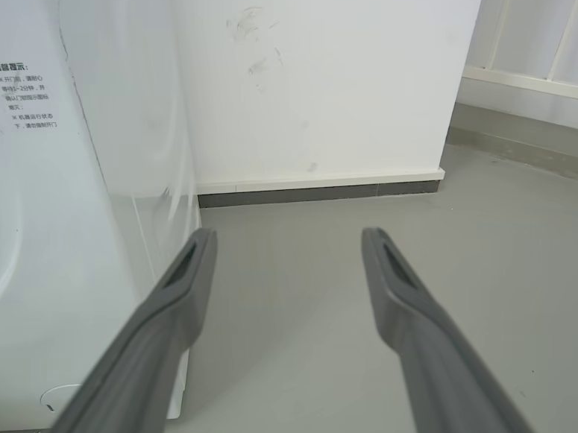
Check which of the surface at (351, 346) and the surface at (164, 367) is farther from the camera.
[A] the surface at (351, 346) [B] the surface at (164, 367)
A
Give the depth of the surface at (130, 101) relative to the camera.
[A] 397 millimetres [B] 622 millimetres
A
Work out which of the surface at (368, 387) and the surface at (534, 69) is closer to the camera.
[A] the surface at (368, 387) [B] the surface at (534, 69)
A
